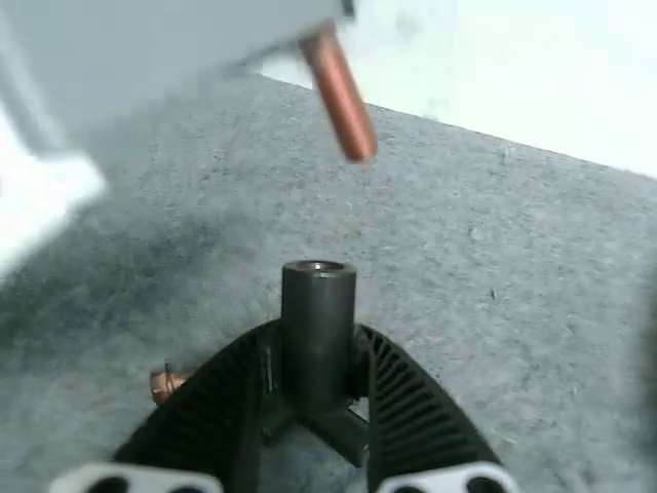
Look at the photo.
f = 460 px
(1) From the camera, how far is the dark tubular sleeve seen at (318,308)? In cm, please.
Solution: 11.5 cm
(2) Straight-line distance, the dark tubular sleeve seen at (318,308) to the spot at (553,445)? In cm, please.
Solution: 16.1 cm
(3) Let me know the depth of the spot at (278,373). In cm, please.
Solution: 11.8 cm
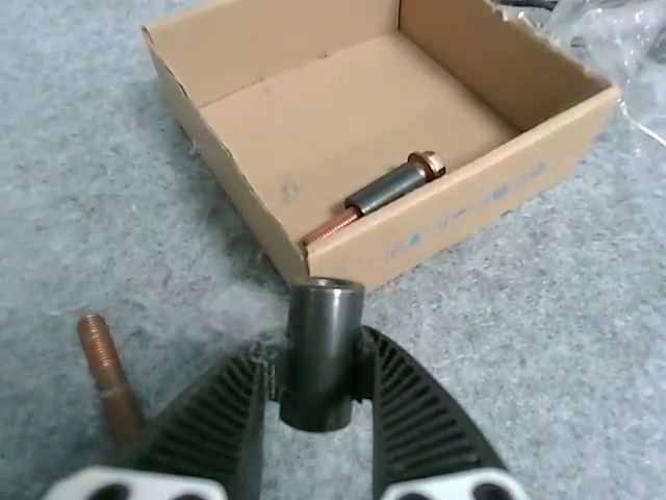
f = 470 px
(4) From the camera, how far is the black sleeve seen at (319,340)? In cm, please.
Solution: 11.9 cm
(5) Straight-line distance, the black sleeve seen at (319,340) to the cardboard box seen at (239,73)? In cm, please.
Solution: 18.9 cm
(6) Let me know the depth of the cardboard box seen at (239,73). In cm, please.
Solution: 25.7 cm
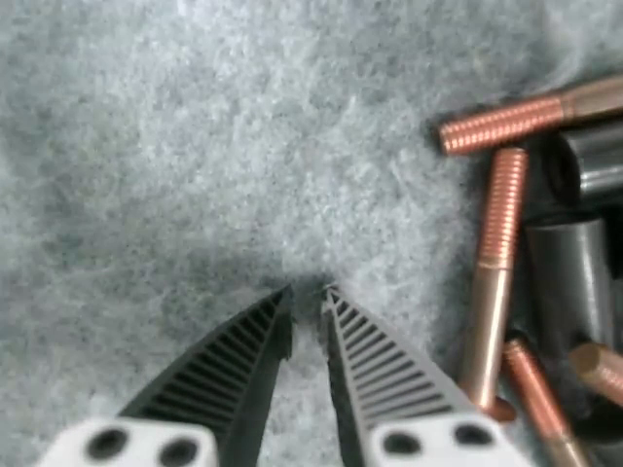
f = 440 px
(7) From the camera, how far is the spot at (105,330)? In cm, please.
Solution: 13.1 cm
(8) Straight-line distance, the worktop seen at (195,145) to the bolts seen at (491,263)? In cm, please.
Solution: 8.3 cm
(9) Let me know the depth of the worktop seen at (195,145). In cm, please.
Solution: 11.9 cm
